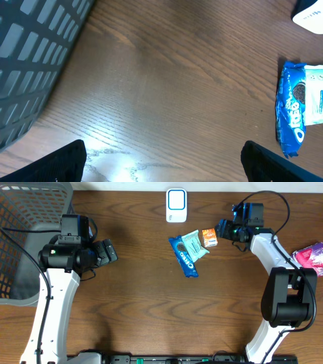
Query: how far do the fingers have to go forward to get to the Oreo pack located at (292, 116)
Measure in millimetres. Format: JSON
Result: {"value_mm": 210}
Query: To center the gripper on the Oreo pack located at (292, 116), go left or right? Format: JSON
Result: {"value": "right"}
